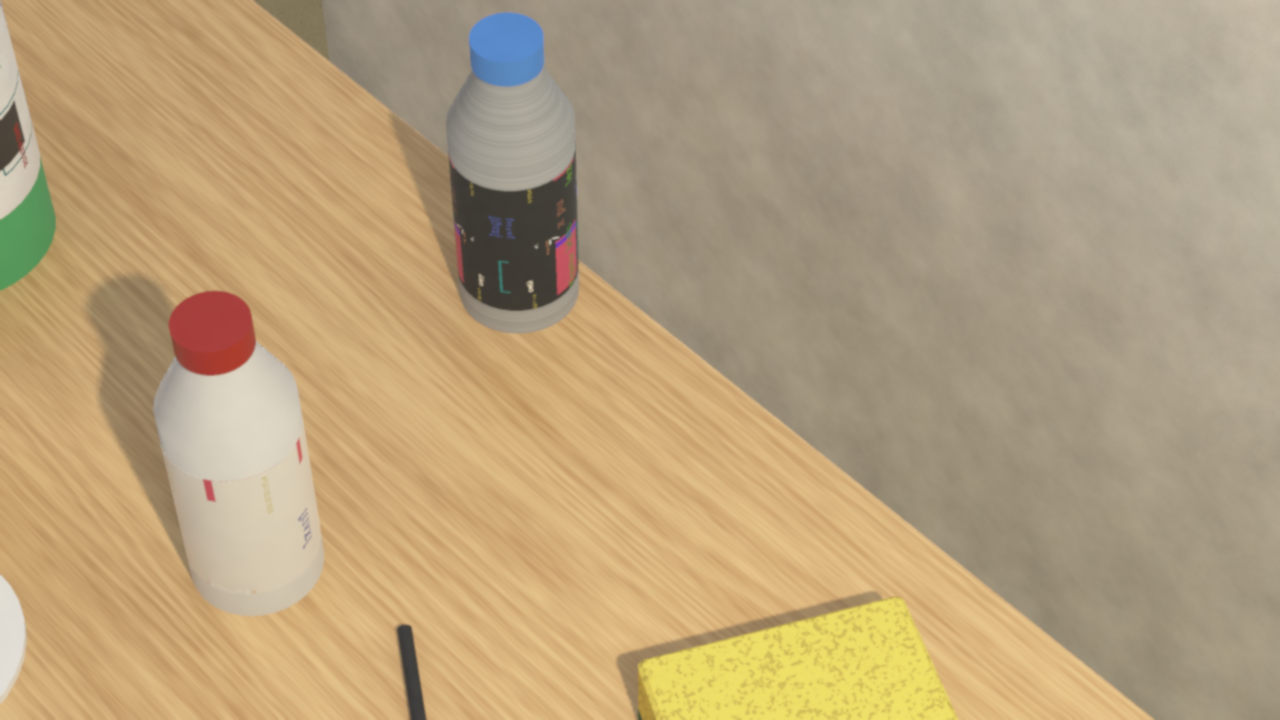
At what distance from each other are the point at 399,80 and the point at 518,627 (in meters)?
0.898

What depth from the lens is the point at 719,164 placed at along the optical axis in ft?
5.017

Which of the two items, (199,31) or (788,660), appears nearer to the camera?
(788,660)

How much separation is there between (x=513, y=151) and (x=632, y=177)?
2.066ft

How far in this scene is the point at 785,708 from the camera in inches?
35.63

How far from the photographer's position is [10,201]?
3.490ft

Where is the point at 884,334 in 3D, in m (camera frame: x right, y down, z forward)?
(0.149, -0.016, 1.490)

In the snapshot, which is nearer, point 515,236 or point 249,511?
point 249,511

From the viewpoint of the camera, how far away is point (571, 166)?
102.1cm

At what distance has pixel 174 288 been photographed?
1092mm

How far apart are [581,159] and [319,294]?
0.589 metres

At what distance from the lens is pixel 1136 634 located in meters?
1.457

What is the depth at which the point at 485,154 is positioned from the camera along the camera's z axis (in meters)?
0.996

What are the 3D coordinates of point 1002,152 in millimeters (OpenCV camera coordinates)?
(194, -111, 1306)

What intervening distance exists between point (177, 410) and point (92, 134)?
0.302 meters

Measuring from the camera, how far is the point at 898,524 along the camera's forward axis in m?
1.007

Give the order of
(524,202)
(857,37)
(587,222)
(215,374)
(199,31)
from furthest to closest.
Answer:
(587,222), (857,37), (199,31), (524,202), (215,374)
